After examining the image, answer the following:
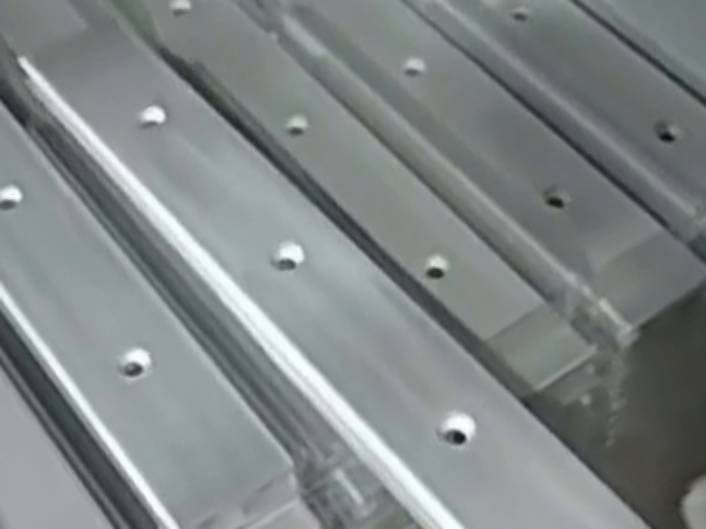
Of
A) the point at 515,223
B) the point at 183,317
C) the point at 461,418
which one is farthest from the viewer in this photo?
the point at 515,223

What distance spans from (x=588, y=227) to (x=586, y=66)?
58 mm

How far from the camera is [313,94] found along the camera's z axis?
383 millimetres

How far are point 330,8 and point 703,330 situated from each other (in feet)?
0.46

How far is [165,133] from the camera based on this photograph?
0.35 metres

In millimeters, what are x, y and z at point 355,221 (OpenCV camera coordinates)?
(1, -11, 354)

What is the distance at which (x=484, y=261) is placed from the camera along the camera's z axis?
1.138 feet

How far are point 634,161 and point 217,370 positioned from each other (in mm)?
125

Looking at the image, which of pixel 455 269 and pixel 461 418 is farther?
pixel 455 269

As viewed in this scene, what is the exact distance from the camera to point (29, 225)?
0.34m

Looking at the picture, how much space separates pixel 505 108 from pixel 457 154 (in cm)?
2.1

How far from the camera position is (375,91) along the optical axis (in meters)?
0.39

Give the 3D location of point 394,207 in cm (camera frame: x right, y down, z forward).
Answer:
(1.0, -1.4, 36.0)

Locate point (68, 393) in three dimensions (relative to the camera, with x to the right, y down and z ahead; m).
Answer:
(-0.062, 0.028, 0.308)

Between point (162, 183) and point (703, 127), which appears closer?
point (162, 183)

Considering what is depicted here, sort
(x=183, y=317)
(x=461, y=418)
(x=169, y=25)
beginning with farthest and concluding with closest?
(x=169, y=25)
(x=183, y=317)
(x=461, y=418)

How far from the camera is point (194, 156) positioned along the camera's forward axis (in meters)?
0.34

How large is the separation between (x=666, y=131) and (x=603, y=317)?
2.56 inches

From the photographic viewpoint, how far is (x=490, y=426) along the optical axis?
0.29 m

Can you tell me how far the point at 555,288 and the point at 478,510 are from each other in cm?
8.1

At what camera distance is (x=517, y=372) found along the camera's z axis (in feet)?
1.07

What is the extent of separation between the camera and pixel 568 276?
1.119ft

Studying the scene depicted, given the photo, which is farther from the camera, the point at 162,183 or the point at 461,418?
the point at 162,183
